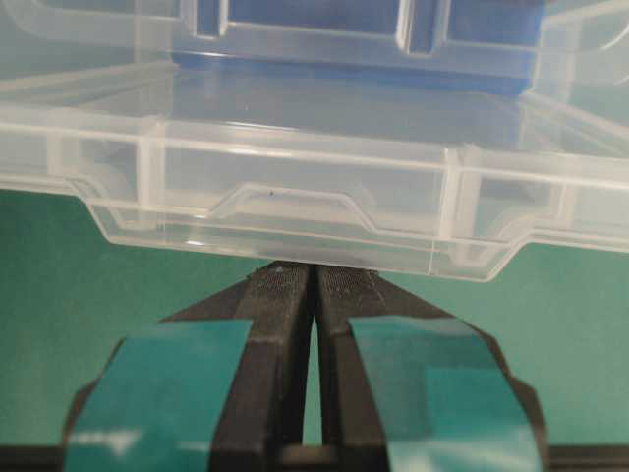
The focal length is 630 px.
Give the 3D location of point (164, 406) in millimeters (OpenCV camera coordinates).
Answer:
(-15, 19, 69)

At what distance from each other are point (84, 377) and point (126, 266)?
2.71 inches

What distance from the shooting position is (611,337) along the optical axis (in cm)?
30.2

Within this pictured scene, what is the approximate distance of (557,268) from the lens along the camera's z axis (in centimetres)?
29.5

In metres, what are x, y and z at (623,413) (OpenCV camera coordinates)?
(0.160, 0.091, 0.311)

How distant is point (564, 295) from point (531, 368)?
0.133 ft

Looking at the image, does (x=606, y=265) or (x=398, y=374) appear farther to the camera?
(x=606, y=265)

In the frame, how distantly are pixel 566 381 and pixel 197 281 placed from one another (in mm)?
190

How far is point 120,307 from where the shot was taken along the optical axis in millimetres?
321

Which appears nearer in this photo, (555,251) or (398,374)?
(398,374)

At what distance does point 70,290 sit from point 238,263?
3.54 inches

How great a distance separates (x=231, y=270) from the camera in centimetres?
31.0

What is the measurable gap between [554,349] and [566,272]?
0.130 ft

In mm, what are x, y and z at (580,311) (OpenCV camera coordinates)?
(133, 38, 300)

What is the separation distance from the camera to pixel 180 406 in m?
0.069

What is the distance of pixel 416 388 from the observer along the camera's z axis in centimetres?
7.3

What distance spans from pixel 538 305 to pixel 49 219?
0.799ft

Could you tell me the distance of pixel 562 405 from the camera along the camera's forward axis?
1.025 ft

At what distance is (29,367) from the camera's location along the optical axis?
335 millimetres

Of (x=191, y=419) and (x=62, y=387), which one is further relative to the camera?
(x=62, y=387)

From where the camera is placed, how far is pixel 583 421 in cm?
31.4
